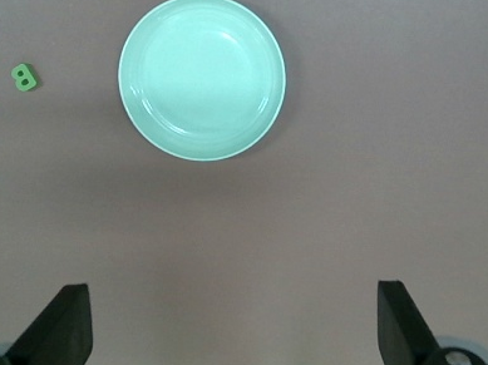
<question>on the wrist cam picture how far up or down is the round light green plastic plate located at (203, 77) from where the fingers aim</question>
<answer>Up by 5.4 centimeters</answer>
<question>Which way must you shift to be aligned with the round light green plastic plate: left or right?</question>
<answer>Left</answer>
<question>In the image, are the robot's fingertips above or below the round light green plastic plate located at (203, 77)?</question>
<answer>Below</answer>
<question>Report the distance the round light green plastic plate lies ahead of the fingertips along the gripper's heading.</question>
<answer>44.2 centimeters</answer>
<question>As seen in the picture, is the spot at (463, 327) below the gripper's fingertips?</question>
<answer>Yes</answer>
